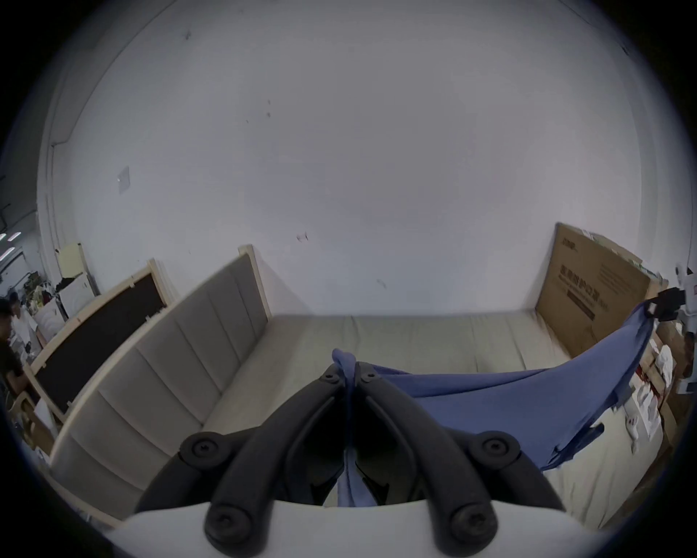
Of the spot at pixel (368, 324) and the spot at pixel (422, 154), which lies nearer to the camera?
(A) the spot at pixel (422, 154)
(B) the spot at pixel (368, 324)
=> A
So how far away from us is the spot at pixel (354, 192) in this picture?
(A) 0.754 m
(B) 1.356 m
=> A
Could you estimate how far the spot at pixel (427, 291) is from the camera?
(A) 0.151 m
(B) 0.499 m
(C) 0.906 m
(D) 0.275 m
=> C
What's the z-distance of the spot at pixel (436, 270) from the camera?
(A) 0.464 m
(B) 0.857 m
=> B
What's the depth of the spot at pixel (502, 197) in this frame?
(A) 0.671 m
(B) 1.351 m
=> A
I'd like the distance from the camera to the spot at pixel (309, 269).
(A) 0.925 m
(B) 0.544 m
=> A
